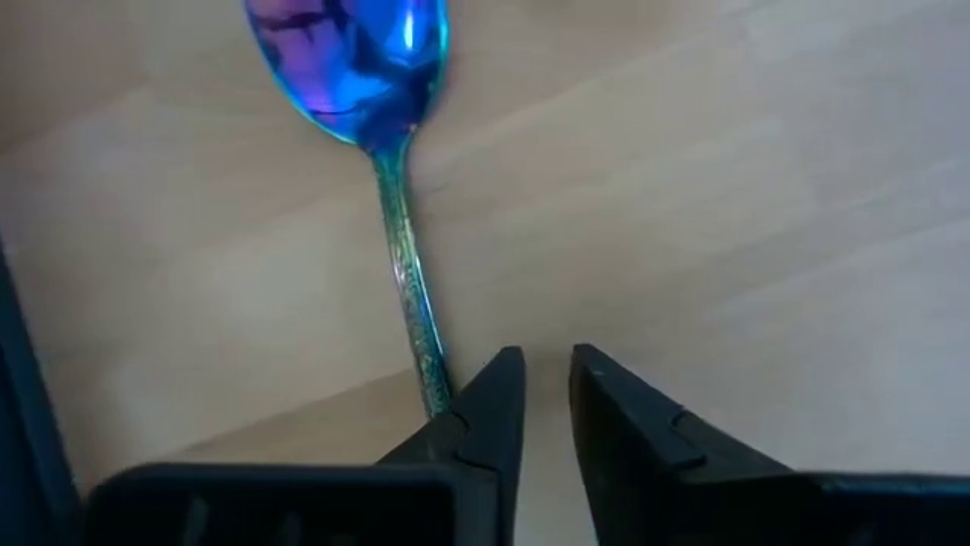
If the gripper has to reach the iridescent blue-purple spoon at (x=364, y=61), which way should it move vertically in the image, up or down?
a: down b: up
b
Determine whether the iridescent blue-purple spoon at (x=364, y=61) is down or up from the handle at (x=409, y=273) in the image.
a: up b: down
a
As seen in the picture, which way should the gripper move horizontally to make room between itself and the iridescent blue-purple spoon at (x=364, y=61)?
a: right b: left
a
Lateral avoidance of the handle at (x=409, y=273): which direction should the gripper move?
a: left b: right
b
